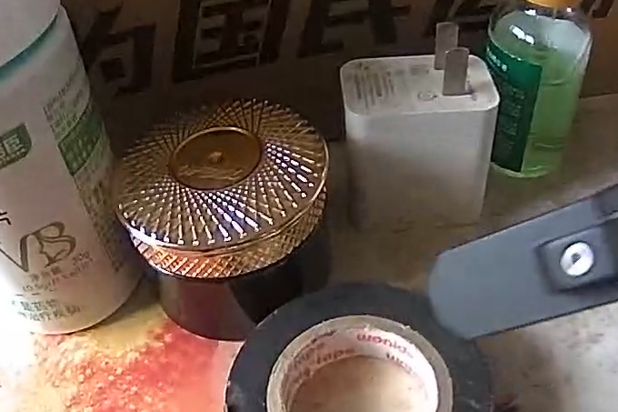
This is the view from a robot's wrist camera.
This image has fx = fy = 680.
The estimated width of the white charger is 1.7in.
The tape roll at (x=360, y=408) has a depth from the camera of 6.9in.
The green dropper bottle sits 7.5in from the camera.
